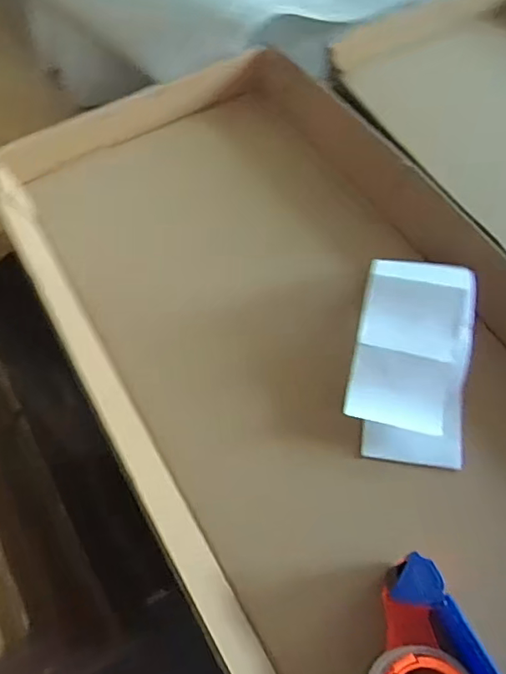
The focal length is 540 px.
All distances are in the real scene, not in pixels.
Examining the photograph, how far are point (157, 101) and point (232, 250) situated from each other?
242 mm

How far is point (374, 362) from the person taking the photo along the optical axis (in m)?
0.576

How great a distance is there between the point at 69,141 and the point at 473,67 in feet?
3.173

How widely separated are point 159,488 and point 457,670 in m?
0.301

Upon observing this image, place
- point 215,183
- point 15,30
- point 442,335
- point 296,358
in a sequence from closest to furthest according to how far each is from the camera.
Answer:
1. point 442,335
2. point 296,358
3. point 215,183
4. point 15,30

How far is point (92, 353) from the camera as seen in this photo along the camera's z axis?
604 millimetres

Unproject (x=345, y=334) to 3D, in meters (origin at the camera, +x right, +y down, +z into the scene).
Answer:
(0.102, -0.002, 0.598)

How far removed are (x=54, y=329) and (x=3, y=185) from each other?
24.0cm

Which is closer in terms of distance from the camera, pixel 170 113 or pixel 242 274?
pixel 242 274

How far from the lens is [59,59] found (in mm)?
1124

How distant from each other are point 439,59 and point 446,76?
47 mm

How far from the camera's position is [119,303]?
0.782 meters

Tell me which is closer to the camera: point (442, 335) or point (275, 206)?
point (442, 335)

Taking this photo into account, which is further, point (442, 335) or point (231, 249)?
point (231, 249)

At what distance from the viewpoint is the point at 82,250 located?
0.781 meters

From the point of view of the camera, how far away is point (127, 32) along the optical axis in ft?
3.202

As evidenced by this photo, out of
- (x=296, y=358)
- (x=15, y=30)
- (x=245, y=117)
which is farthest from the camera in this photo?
(x=15, y=30)

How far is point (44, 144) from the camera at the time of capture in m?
0.762

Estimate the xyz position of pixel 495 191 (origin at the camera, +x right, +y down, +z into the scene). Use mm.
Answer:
(532, -319, 1201)

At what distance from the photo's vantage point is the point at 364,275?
0.594 m

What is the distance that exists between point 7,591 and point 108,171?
0.541 metres

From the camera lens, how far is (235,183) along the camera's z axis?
713 millimetres

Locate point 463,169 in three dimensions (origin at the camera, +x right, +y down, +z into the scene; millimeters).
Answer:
(521, -412, 1356)
